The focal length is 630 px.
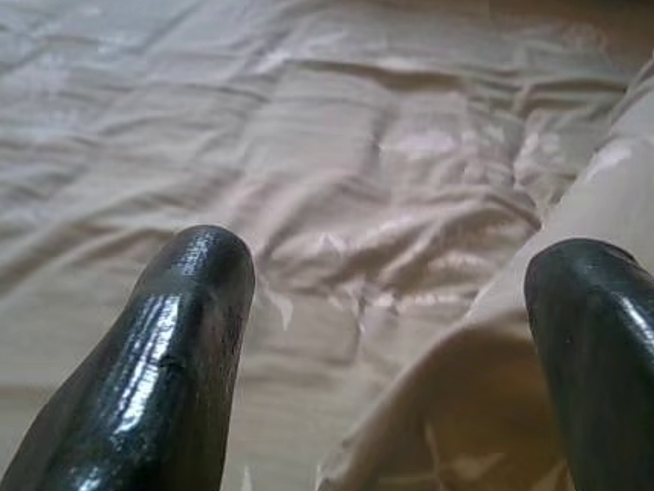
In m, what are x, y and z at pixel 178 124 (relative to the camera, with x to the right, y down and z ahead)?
(-0.149, -0.120, 0.616)

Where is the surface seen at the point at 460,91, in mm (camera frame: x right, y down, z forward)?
(151, -174, 687)

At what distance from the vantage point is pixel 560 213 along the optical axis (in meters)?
0.441

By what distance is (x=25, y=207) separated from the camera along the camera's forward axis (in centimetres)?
51.8

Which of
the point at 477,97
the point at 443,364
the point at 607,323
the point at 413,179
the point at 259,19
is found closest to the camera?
the point at 607,323

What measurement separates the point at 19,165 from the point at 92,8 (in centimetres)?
31.8

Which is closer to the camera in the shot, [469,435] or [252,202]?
[469,435]

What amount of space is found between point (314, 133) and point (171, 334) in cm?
56.3

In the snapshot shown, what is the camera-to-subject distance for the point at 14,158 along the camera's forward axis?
0.563 meters

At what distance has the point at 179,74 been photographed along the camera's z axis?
0.682m

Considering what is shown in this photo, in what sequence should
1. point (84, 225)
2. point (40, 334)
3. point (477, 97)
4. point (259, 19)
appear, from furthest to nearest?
point (259, 19)
point (477, 97)
point (84, 225)
point (40, 334)

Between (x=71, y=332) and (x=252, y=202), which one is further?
(x=252, y=202)

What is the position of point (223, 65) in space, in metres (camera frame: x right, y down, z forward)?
(-0.117, -0.205, 0.700)

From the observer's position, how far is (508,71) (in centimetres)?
71.8

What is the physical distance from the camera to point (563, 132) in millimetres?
644

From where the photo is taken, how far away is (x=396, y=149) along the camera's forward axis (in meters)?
0.612

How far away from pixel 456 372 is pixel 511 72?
497 mm

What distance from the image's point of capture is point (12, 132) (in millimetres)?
591

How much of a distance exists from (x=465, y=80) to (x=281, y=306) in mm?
389

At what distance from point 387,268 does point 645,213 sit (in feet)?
0.625

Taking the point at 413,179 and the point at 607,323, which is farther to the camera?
the point at 413,179

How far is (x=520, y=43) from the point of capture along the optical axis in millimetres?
764

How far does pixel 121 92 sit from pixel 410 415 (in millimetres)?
481
